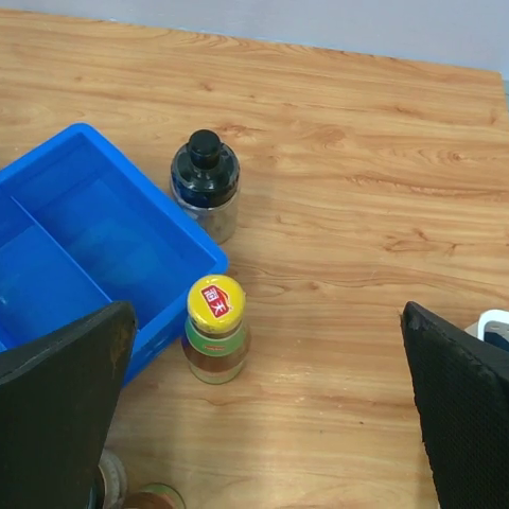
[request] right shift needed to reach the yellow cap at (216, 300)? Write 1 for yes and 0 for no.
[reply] 0
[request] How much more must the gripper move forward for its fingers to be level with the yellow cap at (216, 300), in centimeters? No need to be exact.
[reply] 6 cm
